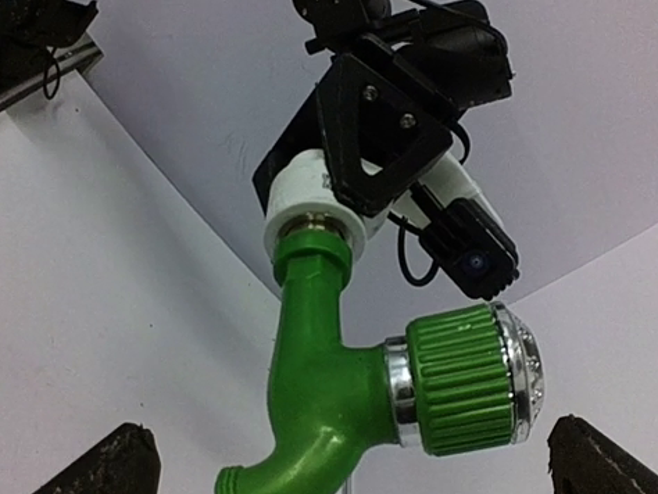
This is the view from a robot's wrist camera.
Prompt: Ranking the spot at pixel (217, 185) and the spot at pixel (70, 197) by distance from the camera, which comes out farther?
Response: spot at pixel (217, 185)

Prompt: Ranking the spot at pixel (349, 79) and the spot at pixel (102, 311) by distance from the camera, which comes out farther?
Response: spot at pixel (102, 311)

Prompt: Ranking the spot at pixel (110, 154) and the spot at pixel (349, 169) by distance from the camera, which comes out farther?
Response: spot at pixel (110, 154)

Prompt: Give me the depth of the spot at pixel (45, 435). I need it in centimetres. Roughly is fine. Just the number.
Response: 35

